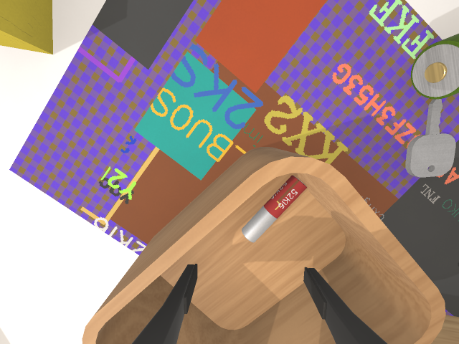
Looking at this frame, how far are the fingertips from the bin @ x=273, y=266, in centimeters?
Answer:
1.7
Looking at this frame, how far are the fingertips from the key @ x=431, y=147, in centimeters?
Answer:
12.7
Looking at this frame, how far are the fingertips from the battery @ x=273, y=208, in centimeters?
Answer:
4.4
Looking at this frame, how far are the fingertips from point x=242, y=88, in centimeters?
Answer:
10.8
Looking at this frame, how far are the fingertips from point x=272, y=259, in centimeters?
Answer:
1.7
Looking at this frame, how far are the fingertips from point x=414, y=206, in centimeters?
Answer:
11.0
